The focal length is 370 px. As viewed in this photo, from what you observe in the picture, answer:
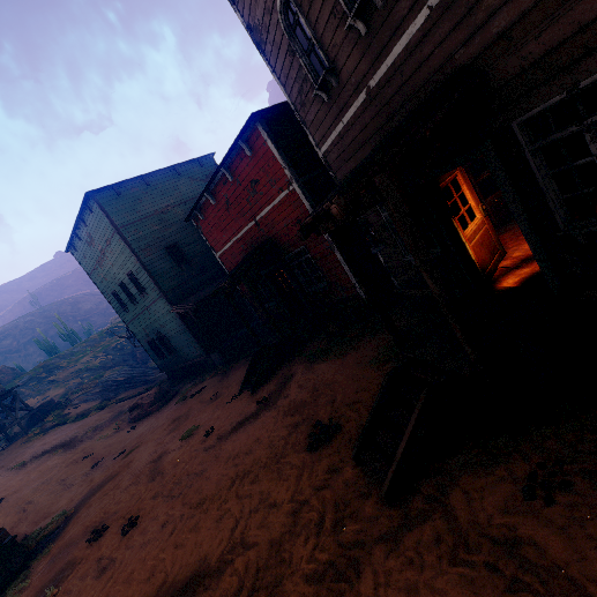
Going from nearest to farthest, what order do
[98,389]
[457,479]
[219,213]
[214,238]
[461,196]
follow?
1. [457,479]
2. [461,196]
3. [219,213]
4. [214,238]
5. [98,389]

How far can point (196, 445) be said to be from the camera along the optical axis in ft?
37.0

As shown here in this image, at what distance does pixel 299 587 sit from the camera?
14.7 feet

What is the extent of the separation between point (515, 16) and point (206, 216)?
46.2 feet

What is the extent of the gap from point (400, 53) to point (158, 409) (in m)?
20.1

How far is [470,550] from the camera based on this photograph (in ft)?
11.9

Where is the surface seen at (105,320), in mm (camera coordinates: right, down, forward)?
(-36092, 4252, 71653)

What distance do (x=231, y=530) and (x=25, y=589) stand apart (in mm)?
6861

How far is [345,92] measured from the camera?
22.5ft

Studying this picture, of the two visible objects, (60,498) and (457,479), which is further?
(60,498)

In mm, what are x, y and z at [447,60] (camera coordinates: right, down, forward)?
(1877, -2976, 4599)

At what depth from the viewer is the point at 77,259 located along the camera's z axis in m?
25.4

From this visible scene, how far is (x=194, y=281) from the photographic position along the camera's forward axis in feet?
70.2

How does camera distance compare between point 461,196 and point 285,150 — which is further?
point 285,150

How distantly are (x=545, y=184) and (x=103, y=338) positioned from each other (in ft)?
180

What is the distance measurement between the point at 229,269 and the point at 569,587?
1619 centimetres

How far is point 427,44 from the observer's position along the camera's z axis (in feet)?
15.5

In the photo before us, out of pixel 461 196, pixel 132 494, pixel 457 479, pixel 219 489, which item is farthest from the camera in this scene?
pixel 132 494

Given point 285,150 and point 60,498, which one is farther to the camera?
point 60,498

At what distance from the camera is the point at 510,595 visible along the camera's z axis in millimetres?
3070

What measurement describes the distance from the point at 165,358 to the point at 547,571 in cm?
2453

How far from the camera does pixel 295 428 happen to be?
8.41m

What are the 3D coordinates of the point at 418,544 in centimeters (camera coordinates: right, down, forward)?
(136, 278, 404)
